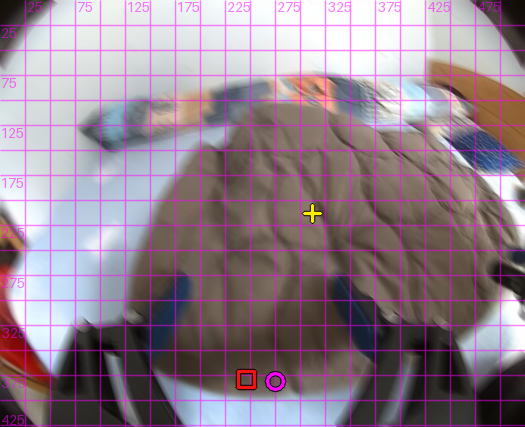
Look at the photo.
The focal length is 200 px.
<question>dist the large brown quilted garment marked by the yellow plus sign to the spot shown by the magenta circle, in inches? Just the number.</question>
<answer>4.7</answer>
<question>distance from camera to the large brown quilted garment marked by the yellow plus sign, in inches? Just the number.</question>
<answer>5.9</answer>
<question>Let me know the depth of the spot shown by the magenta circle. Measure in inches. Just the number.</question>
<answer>3.4</answer>
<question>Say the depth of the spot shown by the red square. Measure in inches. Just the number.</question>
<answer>3.5</answer>
